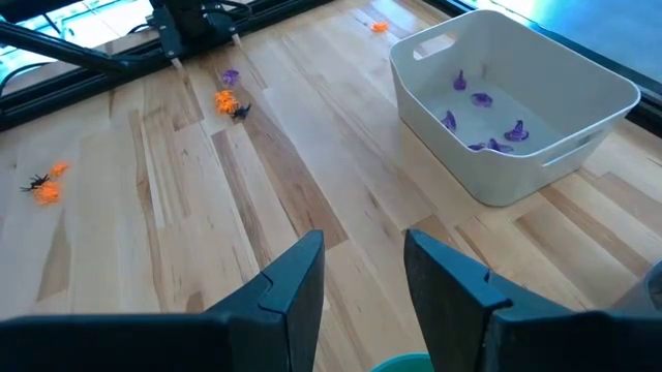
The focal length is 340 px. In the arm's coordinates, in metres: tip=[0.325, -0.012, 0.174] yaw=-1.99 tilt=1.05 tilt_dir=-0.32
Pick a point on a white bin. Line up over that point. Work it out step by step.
White bin: at (554, 91)
Spot straight below the gripper: (396, 364)
Offset right in the image ≈ 0.188 m
Offset up in the image ≈ 0.232 m
Image right, in the arm's axes = (cos(yaw), sin(yaw)) = (cos(-1.99), sin(-1.99)) = (-0.407, -0.913)
Image up, in the arm's axes = (-sin(yaw), cos(yaw)) = (0.913, -0.407)
Move = offset right × image right + offset up × image up = 0.188 × (-0.407, -0.913) + 0.232 × (0.913, -0.407) = (0.135, -0.266) m
Goal = tip + move = (0.325, -0.012) + (0.135, -0.266) = (0.460, -0.278) m
Distance to move = √(0.135² + (-0.266)²) = 0.298 m
Already lined up (within 0.02 m)? 0.298 ≥ 0.02, so no
